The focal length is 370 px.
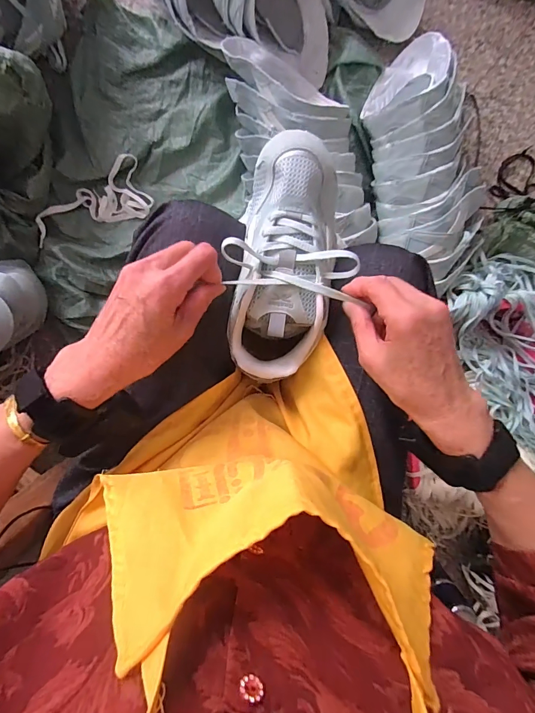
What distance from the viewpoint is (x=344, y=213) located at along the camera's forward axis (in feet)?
2.066

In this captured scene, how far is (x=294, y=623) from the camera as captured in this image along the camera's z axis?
0.693ft

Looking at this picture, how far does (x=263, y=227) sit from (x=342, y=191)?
1.070ft

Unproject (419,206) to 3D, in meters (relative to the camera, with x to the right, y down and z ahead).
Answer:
(0.264, -0.260, 0.635)

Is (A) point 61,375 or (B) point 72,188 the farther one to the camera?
(B) point 72,188

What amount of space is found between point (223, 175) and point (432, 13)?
1.759 feet

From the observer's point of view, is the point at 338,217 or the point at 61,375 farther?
the point at 338,217

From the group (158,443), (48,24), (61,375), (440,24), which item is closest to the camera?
(61,375)

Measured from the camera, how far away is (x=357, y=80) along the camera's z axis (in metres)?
0.721

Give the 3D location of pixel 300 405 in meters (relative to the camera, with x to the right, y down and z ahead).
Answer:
(0.036, 0.052, 0.393)

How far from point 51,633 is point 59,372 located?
6.55 inches

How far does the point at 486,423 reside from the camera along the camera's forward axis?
295mm

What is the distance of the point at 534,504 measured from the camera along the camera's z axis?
28.2cm

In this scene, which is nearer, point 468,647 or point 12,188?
point 468,647

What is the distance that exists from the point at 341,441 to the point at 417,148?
1.760ft

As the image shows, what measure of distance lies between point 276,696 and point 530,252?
86.6 centimetres

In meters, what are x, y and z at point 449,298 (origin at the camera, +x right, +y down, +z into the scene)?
(0.335, -0.106, 0.674)

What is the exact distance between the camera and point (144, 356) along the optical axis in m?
0.288

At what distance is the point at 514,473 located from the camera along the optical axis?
0.936 feet

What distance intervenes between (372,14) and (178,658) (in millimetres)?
1005

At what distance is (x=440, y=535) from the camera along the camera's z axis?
0.769 meters

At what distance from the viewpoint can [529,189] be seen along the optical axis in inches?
30.31

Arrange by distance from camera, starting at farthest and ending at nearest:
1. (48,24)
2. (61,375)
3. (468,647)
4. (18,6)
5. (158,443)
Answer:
(48,24) > (18,6) > (158,443) > (61,375) > (468,647)
